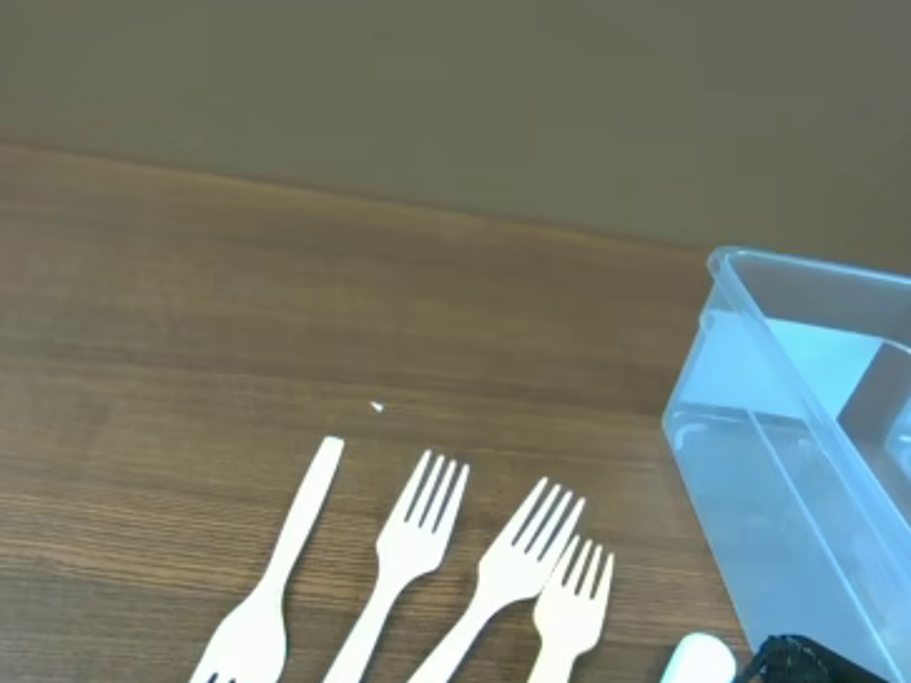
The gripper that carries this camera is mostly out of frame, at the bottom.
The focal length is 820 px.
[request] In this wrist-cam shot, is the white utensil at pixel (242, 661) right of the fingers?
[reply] Nope
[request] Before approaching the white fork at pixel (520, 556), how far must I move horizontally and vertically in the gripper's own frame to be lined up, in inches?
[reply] Right: 2.4 inches, down: 5.5 inches
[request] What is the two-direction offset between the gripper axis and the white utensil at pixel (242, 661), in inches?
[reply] Left: 1.7 inches, down: 5.2 inches
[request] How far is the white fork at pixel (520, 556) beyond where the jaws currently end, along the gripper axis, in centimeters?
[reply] 20.2 centimeters
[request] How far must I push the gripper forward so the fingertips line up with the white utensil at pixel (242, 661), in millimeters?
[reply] 136 millimeters
